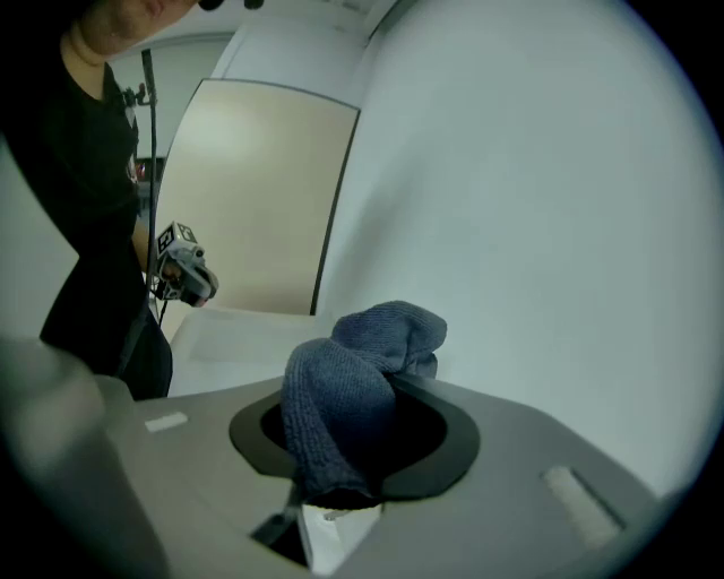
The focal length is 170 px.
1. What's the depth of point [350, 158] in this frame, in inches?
Roughly 29.3 in
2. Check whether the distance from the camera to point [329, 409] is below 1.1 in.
No
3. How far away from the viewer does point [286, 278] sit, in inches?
Roughly 32.6 in
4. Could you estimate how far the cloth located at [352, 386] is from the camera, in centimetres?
Roughly 6.7 cm
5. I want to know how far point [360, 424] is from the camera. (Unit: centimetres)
Roughly 6.6 cm
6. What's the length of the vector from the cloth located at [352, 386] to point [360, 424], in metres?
Roughly 0.021 m
